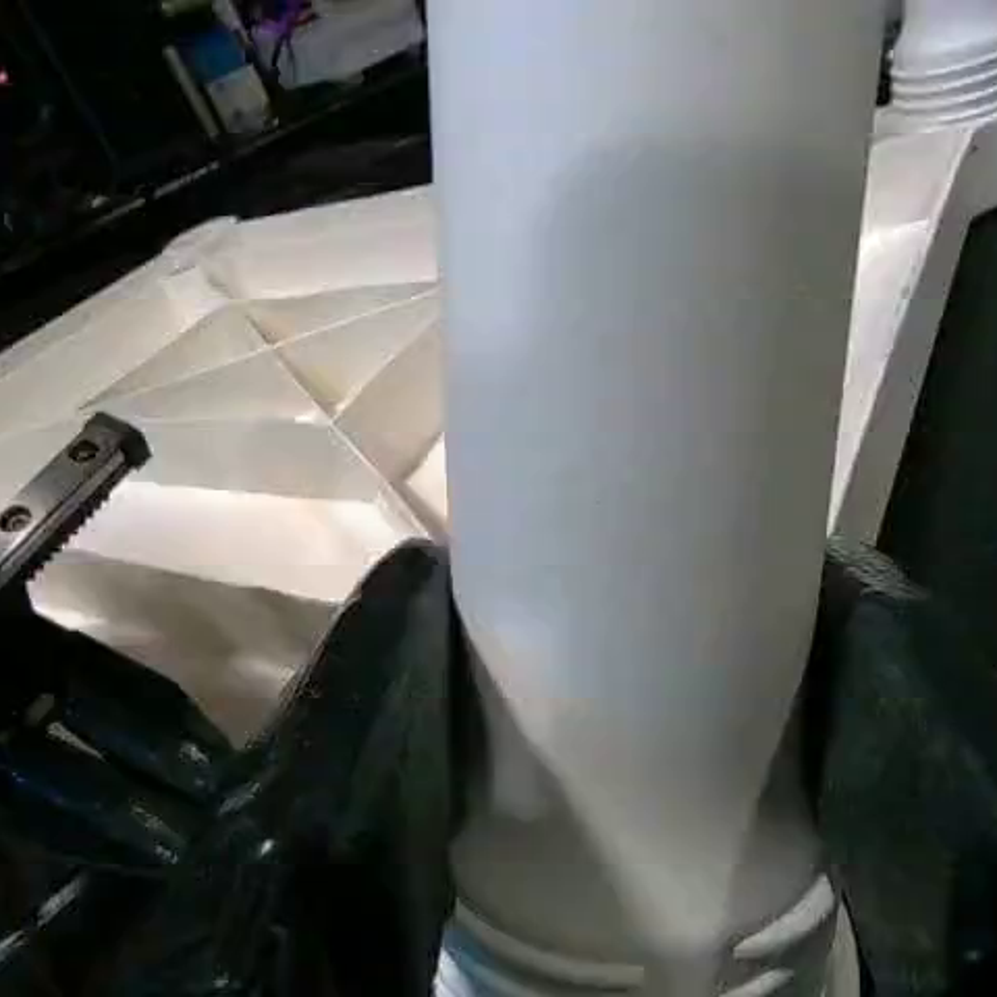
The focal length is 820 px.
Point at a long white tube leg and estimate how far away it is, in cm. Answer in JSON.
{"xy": [651, 160], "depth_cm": 6.3}
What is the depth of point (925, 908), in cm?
6.9
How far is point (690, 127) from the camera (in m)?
0.063
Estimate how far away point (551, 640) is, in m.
0.078
